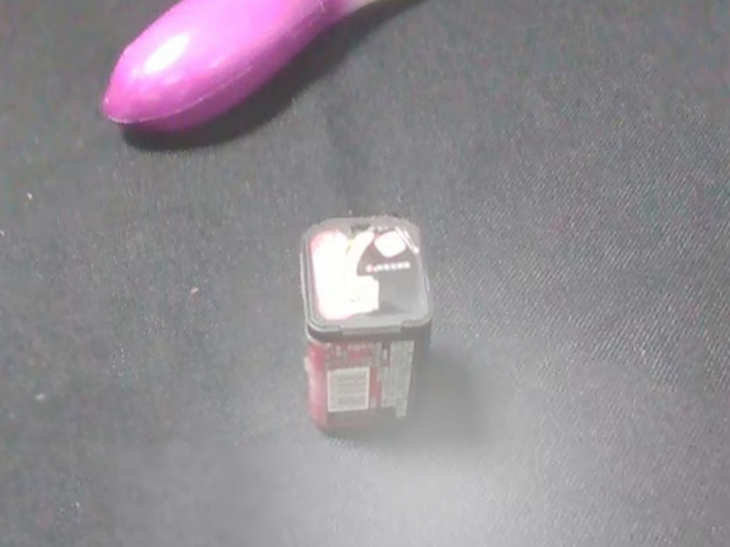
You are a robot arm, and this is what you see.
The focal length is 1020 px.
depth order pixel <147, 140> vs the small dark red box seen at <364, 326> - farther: pixel <147, 140>
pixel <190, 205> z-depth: 45.8 centimeters
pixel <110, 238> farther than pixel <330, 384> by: 8.4 centimeters
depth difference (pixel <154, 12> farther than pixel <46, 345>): 11.0 centimeters
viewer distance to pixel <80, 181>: 46.3 centimeters
